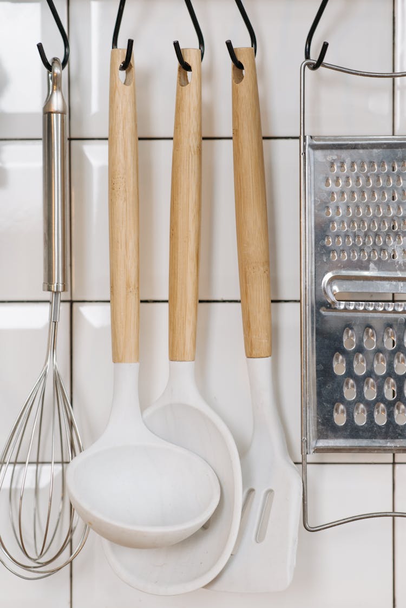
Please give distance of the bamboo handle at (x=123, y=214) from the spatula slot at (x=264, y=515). Estimated: 20.0 cm.
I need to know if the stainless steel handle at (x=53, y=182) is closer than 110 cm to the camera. Yes.
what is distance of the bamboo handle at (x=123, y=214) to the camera Close to 48.2 cm.
